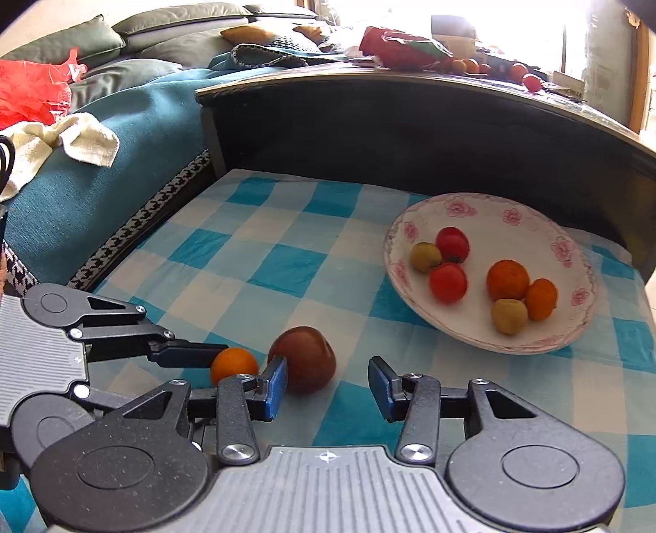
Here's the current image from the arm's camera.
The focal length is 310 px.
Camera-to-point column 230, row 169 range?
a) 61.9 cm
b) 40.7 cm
b
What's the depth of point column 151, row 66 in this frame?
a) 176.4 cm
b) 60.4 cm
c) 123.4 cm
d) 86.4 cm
b
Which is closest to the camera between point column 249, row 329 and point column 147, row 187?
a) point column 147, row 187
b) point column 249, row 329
b
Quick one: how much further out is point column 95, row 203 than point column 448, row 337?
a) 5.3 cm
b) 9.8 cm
a
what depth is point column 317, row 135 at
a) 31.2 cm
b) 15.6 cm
a
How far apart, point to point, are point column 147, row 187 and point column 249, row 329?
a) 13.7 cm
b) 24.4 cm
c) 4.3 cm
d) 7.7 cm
b
